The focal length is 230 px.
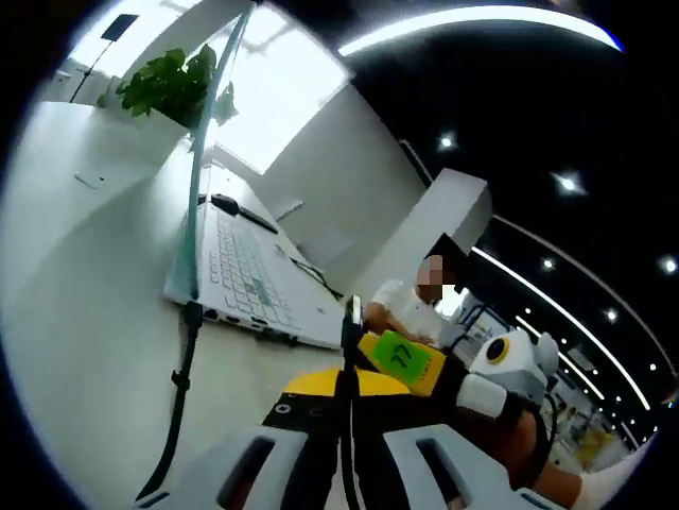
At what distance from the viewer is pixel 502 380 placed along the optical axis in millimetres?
130

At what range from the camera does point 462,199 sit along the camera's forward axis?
225.3 cm

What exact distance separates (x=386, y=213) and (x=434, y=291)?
243.1 centimetres

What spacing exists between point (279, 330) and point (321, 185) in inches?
109.09

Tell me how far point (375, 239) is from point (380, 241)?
0.362 feet

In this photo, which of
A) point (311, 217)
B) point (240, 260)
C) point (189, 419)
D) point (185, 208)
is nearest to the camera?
point (189, 419)

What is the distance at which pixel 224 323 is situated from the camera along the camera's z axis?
0.653ft

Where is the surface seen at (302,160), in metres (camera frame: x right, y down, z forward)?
(-0.518, -1.301, 2.479)

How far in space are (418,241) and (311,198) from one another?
4.697ft

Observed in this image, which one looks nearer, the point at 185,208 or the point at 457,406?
the point at 457,406

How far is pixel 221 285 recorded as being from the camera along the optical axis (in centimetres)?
21.4

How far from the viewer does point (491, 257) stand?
359.0 centimetres

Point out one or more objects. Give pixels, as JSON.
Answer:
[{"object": "table", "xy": [74, 319]}]

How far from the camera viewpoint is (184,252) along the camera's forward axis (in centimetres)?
19.7

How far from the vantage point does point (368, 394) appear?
8.0 centimetres

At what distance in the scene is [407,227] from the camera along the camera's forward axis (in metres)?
2.54

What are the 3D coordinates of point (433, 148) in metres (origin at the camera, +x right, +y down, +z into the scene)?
(1.292, -1.765, 2.793)

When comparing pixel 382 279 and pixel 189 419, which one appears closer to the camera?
pixel 189 419
